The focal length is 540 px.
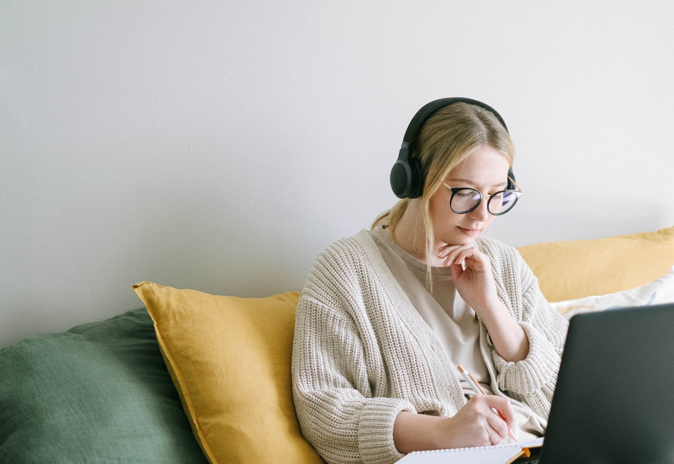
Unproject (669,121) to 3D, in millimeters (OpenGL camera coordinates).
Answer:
(1318, 436, -2123)

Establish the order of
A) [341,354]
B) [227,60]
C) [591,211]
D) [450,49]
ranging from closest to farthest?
[341,354]
[227,60]
[450,49]
[591,211]

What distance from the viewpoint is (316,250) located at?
1.63 m

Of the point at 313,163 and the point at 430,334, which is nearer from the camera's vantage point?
the point at 430,334

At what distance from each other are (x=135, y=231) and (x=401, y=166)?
26.6 inches

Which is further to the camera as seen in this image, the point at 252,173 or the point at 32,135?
the point at 252,173

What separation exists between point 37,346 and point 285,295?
0.60m

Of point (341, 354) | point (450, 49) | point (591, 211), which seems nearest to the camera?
point (341, 354)

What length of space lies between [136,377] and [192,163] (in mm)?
566

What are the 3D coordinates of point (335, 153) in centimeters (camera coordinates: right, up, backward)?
(0, 23, -161)

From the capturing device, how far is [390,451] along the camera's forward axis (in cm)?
100

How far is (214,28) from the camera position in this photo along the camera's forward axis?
1.37 m

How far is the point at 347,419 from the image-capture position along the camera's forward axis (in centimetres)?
105

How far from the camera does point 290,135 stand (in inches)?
60.1

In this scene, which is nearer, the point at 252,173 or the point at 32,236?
the point at 32,236

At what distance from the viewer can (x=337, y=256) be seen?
126 centimetres

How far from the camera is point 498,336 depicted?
1242 millimetres

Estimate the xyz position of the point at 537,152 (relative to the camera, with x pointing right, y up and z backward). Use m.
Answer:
(0.72, 0.29, -1.93)

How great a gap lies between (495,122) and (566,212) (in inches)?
36.7

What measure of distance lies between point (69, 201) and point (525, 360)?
111 cm

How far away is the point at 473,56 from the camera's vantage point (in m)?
1.77

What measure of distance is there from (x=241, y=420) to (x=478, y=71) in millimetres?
1340

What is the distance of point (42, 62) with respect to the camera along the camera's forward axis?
1.19 metres
